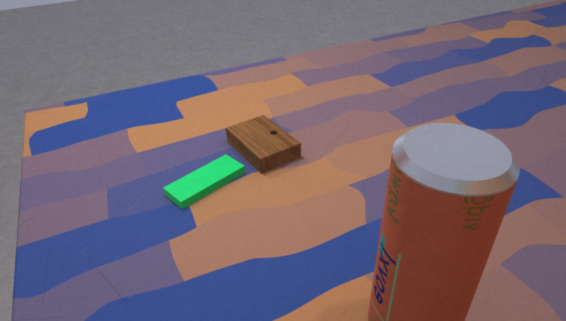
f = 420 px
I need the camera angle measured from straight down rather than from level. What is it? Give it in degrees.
~55°
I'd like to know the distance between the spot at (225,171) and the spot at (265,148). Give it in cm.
~4cm
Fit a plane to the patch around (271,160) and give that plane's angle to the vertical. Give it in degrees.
~0°
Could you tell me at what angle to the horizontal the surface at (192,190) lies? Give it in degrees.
~1°
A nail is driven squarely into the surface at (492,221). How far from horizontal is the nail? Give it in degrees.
~1°
